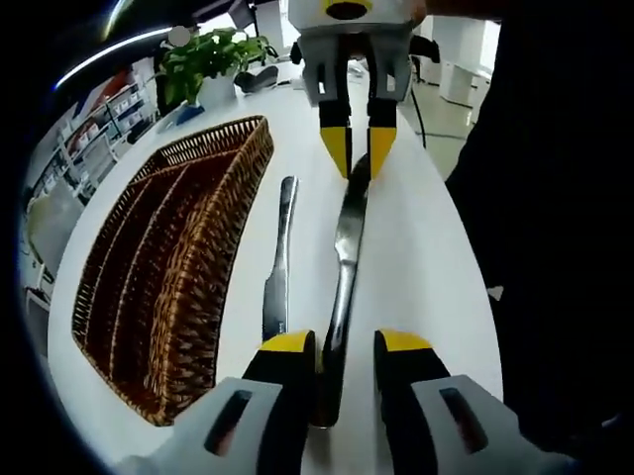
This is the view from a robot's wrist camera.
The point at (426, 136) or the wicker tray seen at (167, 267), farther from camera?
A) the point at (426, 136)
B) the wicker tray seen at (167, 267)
A)
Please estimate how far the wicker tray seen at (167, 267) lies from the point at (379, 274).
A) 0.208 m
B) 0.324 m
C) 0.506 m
A)
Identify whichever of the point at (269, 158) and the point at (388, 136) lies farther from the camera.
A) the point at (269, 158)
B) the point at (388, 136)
A)
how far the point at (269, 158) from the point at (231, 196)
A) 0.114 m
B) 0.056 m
A)
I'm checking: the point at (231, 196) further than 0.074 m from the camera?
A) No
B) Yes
B)
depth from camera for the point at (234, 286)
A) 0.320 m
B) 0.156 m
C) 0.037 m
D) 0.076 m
B)
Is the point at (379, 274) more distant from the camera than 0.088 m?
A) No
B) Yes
B)
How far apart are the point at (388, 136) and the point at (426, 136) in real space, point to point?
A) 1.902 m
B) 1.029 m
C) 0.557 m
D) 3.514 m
A)
